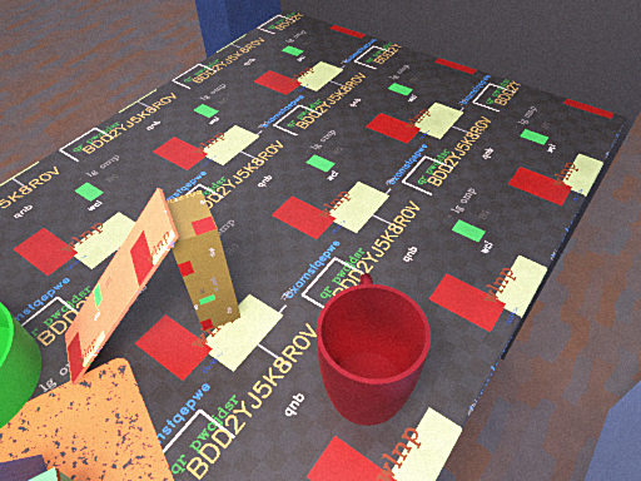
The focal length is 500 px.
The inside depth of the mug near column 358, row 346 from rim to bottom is 9.5 cm.
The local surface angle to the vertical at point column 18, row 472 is 0°.
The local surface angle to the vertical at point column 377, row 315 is 2°.
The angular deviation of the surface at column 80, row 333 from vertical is 42°.
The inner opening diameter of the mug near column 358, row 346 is 7.8 cm.
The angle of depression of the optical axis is 49°.
